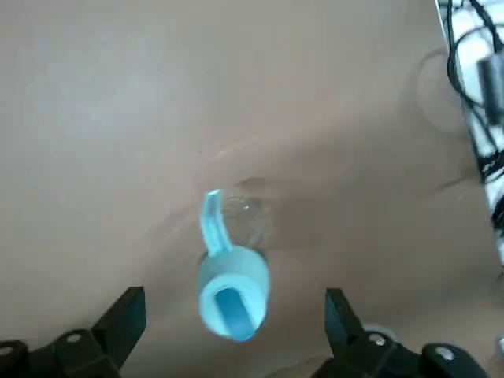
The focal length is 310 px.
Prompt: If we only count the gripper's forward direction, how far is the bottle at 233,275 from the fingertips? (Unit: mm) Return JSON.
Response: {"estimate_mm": 86}

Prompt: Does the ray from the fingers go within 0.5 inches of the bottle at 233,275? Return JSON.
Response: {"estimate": false}

